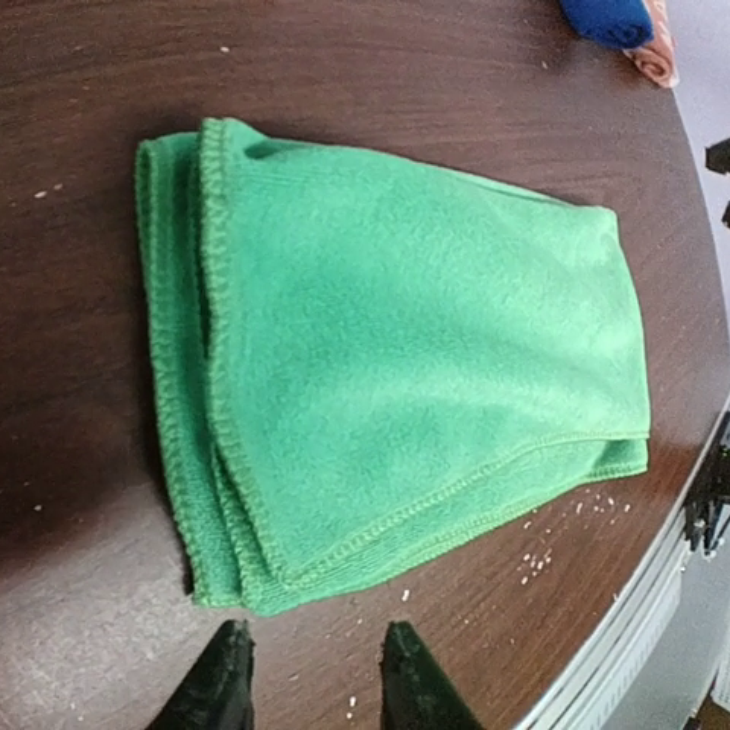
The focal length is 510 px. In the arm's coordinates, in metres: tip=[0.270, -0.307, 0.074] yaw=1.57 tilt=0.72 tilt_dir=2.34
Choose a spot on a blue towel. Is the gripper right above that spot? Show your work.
Blue towel: at (618, 23)
Going straight down, the gripper lands at: (216, 571)
Offset right in the picture ≈ 0.267 m
Offset up in the picture ≈ 0.320 m
Picture right, in the arm's axes = (cos(yaw), sin(yaw)) = (cos(1.57), sin(1.57)) = (0.001, 1.000)
Picture up, in the arm's axes = (-sin(yaw), cos(yaw)) = (-1.000, 0.001)
Move = offset right * picture right + offset up * picture up = 0.267 * (0.001, 1.000) + 0.320 * (-1.000, 0.001) = (-0.320, 0.267) m
Target = tip + move = (0.270, -0.307) + (-0.320, 0.267) = (-0.050, -0.040) m
Distance to move = sqrt((-0.320)^2 + 0.267^2) = 0.417 m
Lined up (within 0.02 m)? 0.417 >= 0.02, so no
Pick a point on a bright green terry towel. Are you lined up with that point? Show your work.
Bright green terry towel: at (397, 342)
Going straight down, the gripper lands at: (216, 571)
Offset right in the picture ≈ 0.060 m
Offset up in the picture ≈ 0.069 m
Picture right, in the arm's axes = (cos(yaw), sin(yaw)) = (cos(1.57), sin(1.57)) = (0.001, 1.000)
Picture up, in the arm's axes = (-sin(yaw), cos(yaw)) = (-1.000, 0.001)
Move = offset right * picture right + offset up * picture up = 0.060 * (0.001, 1.000) + 0.069 * (-1.000, 0.001) = (-0.069, 0.060) m
Target = tip + move = (0.270, -0.307) + (-0.069, 0.060) = (0.201, -0.247) m
Distance to move = sqrt((-0.069)^2 + 0.060^2) = 0.091 m
Lined up (within 0.02 m)? 0.091 >= 0.02, so no
